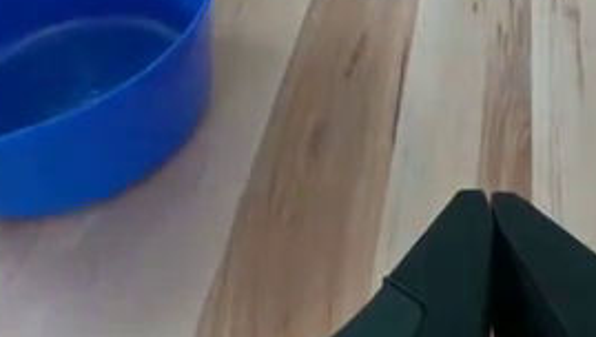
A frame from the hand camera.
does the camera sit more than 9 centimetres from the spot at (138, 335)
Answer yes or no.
Yes.
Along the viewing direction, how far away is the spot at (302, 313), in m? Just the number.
0.194
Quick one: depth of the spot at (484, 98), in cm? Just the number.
23.2
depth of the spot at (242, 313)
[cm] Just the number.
19.6
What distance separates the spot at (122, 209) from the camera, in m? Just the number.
0.227
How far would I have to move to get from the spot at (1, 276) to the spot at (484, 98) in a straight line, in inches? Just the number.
6.0
